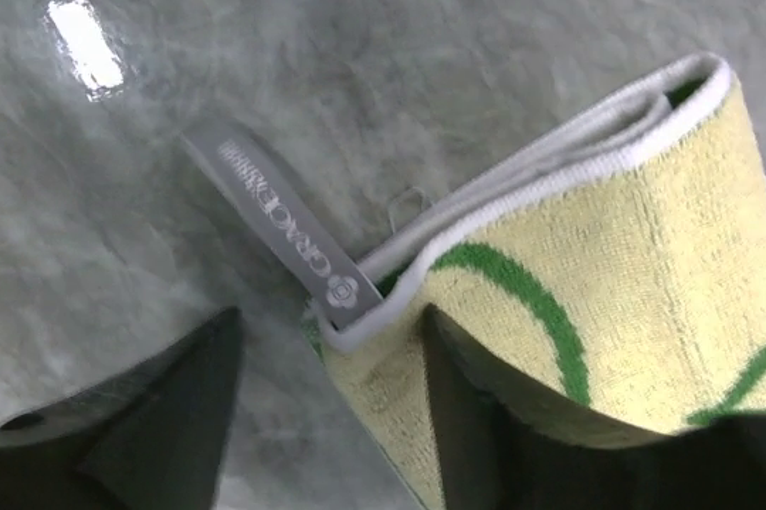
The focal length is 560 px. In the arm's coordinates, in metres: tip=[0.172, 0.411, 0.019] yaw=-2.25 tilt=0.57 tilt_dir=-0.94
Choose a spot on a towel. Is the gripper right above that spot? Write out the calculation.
Towel: pixel (612, 261)
Going straight down, the gripper lands at: (329, 321)
Error right in the picture ~ 0.070 m
Error up in the picture ~ 0.019 m
Picture right, in the arm's axes = (cos(yaw), sin(yaw)) = (cos(-2.25), sin(-2.25)) = (-0.628, -0.778)
Picture up, in the arm's axes = (-sin(yaw), cos(yaw)) = (0.778, -0.628)
Move = error right * picture right + error up * picture up = 0.070 * (-0.628, -0.778) + 0.019 * (0.778, -0.628) = (-0.029, -0.066) m
Goal = tip + move = (0.172, 0.411) + (-0.029, -0.066) = (0.143, 0.345) m
Length of the move = sqrt((-0.029)**2 + (-0.066)**2) = 0.072 m
Lined up (within 0.02 m)? 0.072 >= 0.02, so no
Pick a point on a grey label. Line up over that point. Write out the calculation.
Grey label: pixel (227, 155)
Going straight down, the gripper lands at: (329, 321)
Error right in the picture ~ -0.023 m
Error up in the picture ~ 0.044 m
Picture right, in the arm's axes = (cos(yaw), sin(yaw)) = (cos(-2.25), sin(-2.25)) = (-0.628, -0.778)
Picture up, in the arm's axes = (-sin(yaw), cos(yaw)) = (0.778, -0.628)
Move = error right * picture right + error up * picture up = -0.023 * (-0.628, -0.778) + 0.044 * (0.778, -0.628) = (0.049, -0.010) m
Goal = tip + move = (0.172, 0.411) + (0.049, -0.010) = (0.221, 0.401) m
Length of the move = sqrt(0.049**2 + (-0.010)**2) = 0.050 m
Lined up to begin with (within 0.02 m)? 0.050 >= 0.02, so no
